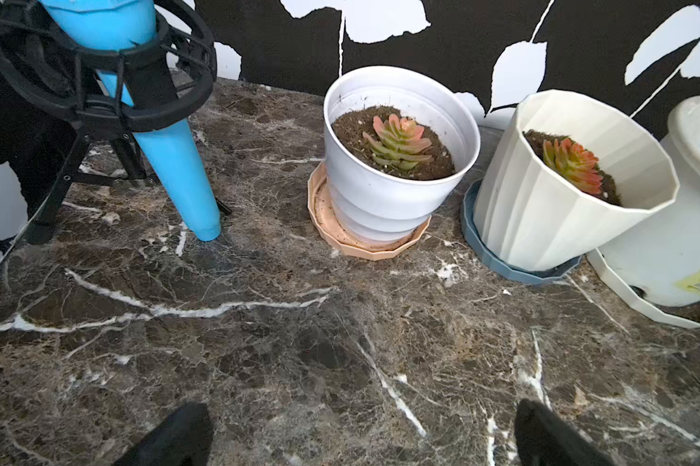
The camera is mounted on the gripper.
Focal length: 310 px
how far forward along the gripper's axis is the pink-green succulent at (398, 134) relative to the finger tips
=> ~0.216 m
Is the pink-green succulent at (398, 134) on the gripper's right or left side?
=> right
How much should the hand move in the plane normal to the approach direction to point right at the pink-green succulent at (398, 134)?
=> right: 0.032 m, up: 0.040 m
